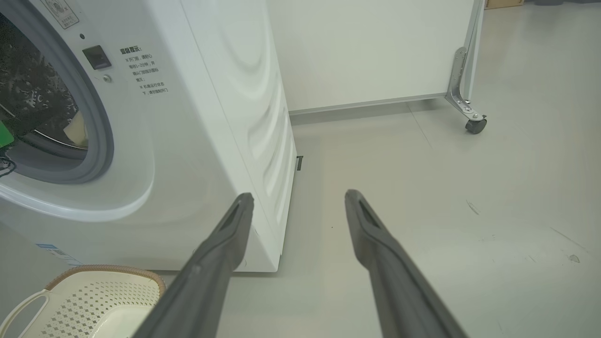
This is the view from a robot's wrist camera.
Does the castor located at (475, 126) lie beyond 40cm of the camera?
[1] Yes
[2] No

[1] Yes

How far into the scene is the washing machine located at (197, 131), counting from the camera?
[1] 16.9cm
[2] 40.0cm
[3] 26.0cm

[3] 26.0cm

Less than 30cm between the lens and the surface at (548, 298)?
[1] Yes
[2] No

[2] No

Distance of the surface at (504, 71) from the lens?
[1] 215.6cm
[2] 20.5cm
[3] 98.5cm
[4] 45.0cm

[3] 98.5cm

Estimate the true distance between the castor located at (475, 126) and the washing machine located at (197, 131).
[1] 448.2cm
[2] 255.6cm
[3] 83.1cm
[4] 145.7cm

[3] 83.1cm

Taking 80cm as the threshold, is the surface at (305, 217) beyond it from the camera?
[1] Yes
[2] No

[2] No

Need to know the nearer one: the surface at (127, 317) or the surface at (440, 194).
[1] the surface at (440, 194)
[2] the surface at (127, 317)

[2] the surface at (127, 317)

